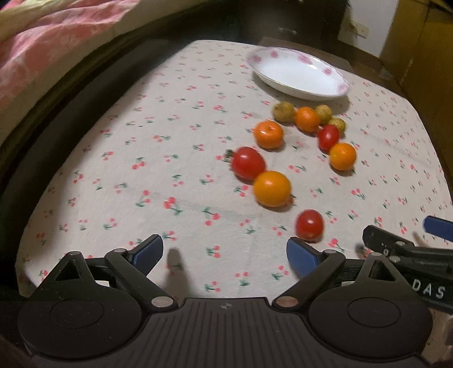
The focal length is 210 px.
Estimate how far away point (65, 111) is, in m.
0.198
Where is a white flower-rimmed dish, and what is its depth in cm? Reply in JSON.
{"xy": [294, 73], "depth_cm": 33.9}
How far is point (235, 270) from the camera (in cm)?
16.7
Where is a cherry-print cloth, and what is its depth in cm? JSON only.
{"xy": [150, 170], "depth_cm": 21.4}
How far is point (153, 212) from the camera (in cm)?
18.9
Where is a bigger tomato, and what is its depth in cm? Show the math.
Pixel: (247, 162)
Edges: (235, 173), (259, 153)
Size in the image = sqrt((259 - 235)^2 + (173 - 153)^2) = 31 px
Actual size ≈ 3.0 cm
Depth = focal length * actual size / size in the image = 210 * 3.0 / 31 = 20.3 cm
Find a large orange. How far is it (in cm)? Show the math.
Pixel: (271, 185)
Edges: (253, 188), (291, 188)
Size in the image = 291 - 253 = 38 px
Actual size ≈ 3.5 cm
Depth = focal length * actual size / size in the image = 210 * 3.5 / 38 = 19.3 cm
